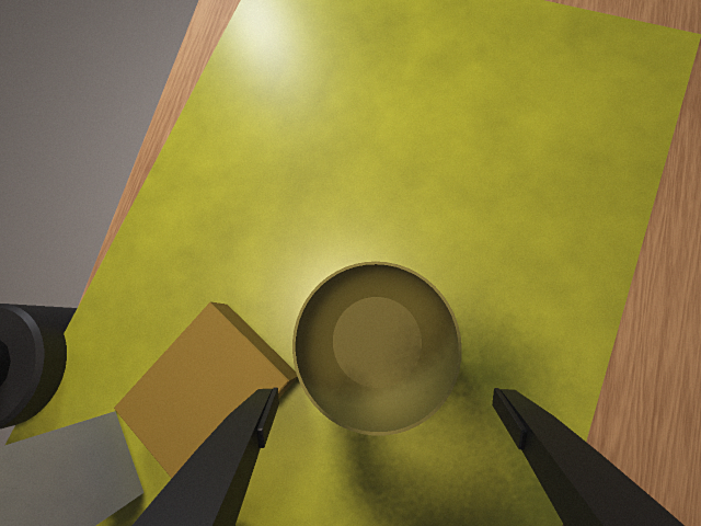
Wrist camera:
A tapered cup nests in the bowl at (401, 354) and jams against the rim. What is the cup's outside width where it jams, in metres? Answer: 0.09
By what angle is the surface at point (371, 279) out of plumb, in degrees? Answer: 30
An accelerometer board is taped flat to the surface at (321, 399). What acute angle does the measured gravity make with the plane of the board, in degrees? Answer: 8
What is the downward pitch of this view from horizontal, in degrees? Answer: 77
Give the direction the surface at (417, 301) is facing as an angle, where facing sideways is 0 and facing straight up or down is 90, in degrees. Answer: 36
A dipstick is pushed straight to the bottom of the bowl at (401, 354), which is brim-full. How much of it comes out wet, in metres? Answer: 0.04
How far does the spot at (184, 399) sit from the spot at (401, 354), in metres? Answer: 0.14
